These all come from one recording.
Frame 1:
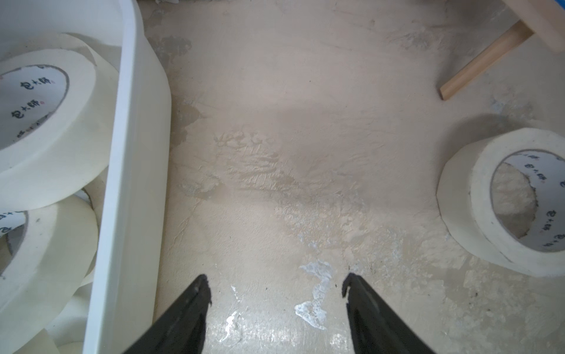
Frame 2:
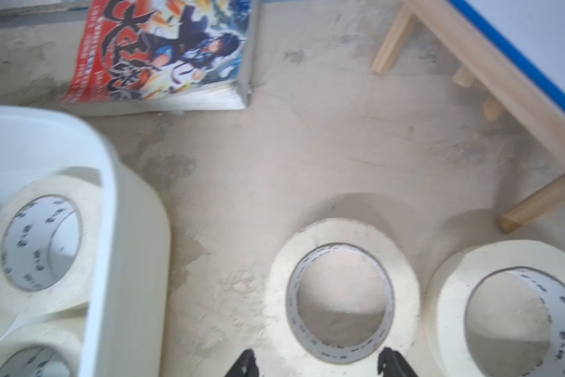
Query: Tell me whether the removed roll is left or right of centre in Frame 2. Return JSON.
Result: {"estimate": "left"}
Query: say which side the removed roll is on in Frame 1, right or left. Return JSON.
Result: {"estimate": "left"}
